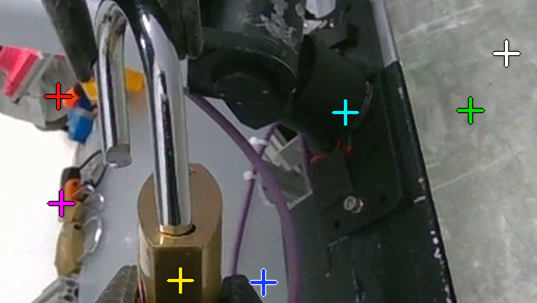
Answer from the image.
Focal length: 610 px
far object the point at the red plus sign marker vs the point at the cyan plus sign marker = the point at the red plus sign marker
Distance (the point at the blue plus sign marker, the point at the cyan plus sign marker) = 14.6 centimeters
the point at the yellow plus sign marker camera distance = 10.9 centimeters
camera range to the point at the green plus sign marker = 38.9 centimeters
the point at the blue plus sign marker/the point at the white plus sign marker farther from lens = the point at the blue plus sign marker
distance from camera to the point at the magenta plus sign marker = 85.5 centimeters
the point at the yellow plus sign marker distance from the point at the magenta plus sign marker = 79.9 centimeters
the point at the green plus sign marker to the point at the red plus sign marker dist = 116.5 centimeters
